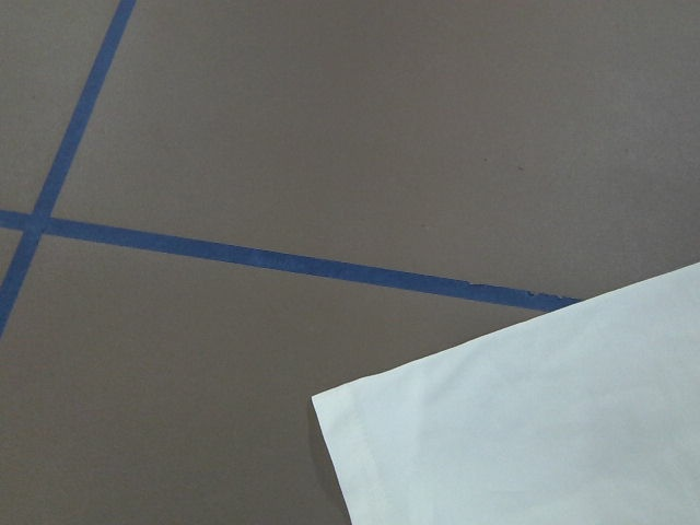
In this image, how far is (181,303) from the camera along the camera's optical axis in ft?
0.843

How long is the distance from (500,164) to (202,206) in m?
0.170

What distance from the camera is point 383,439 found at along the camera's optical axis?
238 millimetres

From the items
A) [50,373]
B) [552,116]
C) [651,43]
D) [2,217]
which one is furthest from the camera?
[651,43]

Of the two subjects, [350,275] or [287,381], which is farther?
[350,275]

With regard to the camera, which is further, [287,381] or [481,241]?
[481,241]

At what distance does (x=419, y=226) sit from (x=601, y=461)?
144 millimetres

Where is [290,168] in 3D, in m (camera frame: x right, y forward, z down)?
(-0.034, 0.287, -0.055)

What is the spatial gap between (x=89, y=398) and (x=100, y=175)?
0.121 metres

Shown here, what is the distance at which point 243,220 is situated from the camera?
0.903 feet

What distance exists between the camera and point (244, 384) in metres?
0.244

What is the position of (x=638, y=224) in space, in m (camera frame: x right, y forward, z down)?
(0.162, 0.286, -0.023)

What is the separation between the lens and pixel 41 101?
29.6cm

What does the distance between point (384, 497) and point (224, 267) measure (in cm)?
13.6

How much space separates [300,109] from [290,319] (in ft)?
0.421

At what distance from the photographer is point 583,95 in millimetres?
316

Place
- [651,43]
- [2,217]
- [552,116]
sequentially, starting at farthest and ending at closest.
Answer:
[651,43] → [552,116] → [2,217]

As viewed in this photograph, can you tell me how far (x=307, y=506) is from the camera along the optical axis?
0.226 m

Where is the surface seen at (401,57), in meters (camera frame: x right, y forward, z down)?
(0.032, 0.320, -0.131)

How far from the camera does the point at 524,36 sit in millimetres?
331

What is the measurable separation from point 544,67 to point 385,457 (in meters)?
0.256

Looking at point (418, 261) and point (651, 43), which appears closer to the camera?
point (418, 261)

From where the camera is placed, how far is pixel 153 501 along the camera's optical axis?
8.84 inches
